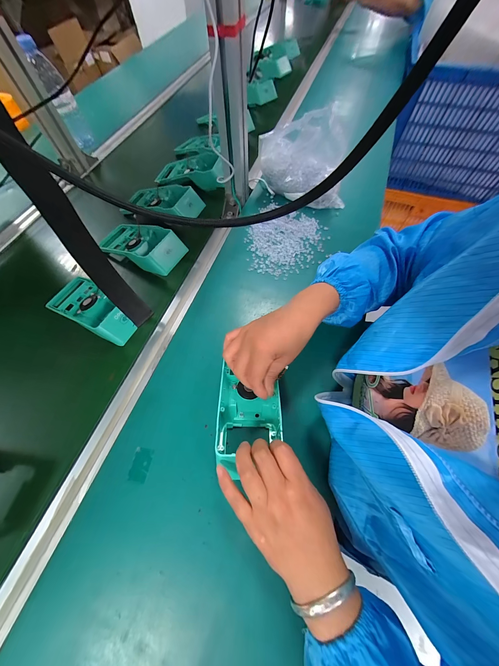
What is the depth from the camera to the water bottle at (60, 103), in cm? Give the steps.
Edges: (22, 33), (90, 150)
Physical span across the view ≈ 35.3 cm
Span in pixels = √((90 − 22)² + (150 − 33)²) = 135 px
Focal length ≈ 230 px
Depth = focal length × physical span ÷ span in pixels = 230 × 35.3 ÷ 135 = 60.1 cm
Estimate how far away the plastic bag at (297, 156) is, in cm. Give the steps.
Edges: (333, 103), (333, 208)
Physical span across the view ≈ 22.2 cm
Span in pixels = 208 − 103 = 105 px
Depth = focal length × physical span ÷ span in pixels = 230 × 22.2 ÷ 105 = 48.6 cm
